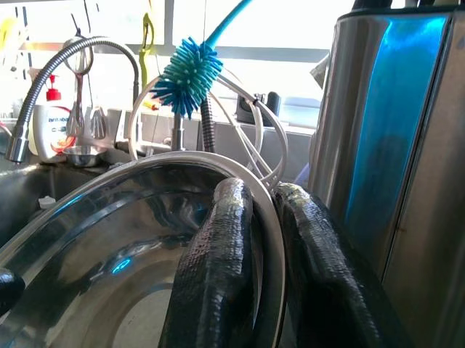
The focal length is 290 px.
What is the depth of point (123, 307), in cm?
15.1
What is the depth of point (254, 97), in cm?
36.0
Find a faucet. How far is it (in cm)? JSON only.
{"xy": [17, 148], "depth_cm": 39.8}
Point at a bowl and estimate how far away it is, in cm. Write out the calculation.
Pixel: (84, 155)
Opposite edges: (66, 156), (100, 156)
Size in the image = 100 - 66 = 34 px
Real size ≈ 7.0 cm
Distance = focal length · real size / size in the image = 290 · 7.0 / 34 = 59.7 cm
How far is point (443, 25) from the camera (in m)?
0.132
